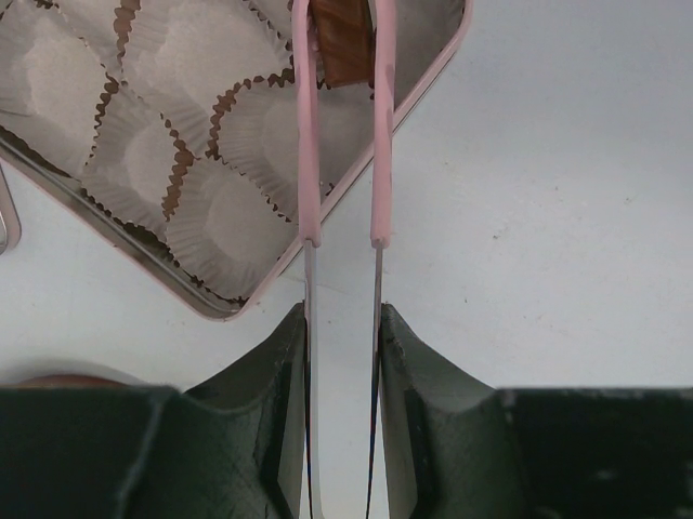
1. Current distance from fingertips to the tweezers at (x=383, y=70) (mm)?
It measures 81 mm.
2. Quick check: fingertips to the brown chocolate at (x=342, y=21), along the approach axis, how far (mm)?
Still 82 mm.
